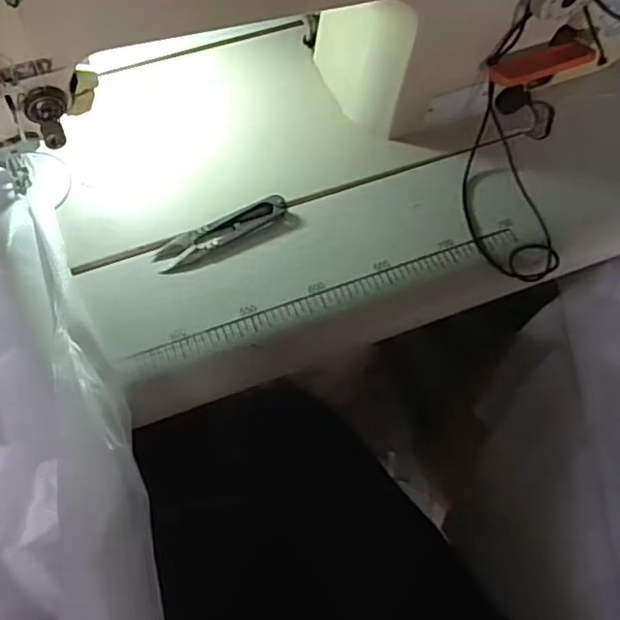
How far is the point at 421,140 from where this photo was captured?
1.762 ft

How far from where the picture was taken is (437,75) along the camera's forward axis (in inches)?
19.21

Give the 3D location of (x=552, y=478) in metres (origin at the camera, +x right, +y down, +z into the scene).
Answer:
(0.216, 0.149, 0.665)

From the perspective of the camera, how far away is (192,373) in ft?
1.414

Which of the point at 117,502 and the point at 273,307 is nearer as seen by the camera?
the point at 117,502

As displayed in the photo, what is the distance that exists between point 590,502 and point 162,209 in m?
0.457

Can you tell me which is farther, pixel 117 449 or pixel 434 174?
pixel 434 174

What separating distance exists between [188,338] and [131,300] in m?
0.047

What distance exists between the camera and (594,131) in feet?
1.919

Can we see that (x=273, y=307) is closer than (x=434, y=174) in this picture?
Yes

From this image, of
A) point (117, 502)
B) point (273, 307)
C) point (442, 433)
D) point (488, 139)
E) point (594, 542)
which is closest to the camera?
point (117, 502)

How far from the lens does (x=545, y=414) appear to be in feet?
2.223

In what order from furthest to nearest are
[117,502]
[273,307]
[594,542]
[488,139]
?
[594,542], [488,139], [273,307], [117,502]

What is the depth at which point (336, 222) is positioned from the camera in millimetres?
485

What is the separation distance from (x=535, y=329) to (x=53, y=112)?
0.528 meters

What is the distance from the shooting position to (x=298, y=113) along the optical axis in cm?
54.6

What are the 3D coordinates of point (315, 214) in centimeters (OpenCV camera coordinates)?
(0.2, -7.3, 48.5)

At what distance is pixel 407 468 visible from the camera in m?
1.243

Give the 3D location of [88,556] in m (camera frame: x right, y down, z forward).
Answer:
(-0.114, 0.123, 0.335)

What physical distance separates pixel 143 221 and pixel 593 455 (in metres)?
0.452

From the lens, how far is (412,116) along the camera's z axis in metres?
0.515

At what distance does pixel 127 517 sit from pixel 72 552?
3.4 cm

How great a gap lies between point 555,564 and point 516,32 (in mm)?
462
